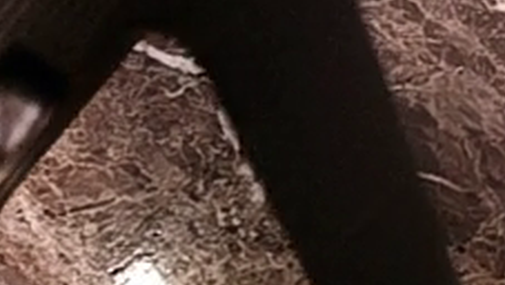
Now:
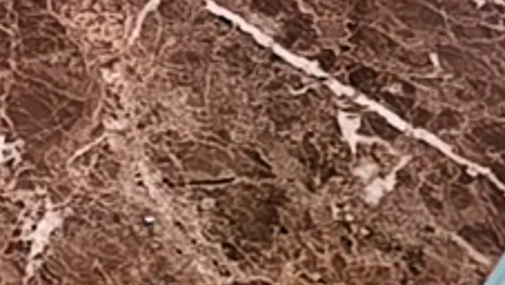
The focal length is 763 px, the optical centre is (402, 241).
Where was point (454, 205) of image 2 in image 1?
hidden
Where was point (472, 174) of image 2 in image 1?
hidden
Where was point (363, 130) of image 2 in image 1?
hidden
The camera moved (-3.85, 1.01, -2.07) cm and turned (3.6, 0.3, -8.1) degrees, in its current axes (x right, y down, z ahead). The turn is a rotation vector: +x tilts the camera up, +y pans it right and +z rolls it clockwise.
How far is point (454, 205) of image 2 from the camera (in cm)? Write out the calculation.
Same point in image 1: hidden, so can't triangulate
Depth ≈ 28.9 cm
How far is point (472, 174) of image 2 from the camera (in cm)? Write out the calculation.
Same point in image 1: hidden, so can't triangulate
Depth ≈ 29.7 cm
